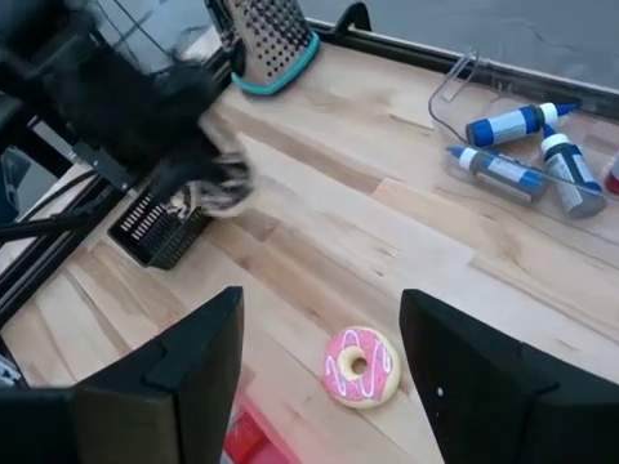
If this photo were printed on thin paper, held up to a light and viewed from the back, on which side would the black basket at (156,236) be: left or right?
right
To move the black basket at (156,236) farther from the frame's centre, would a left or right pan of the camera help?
right
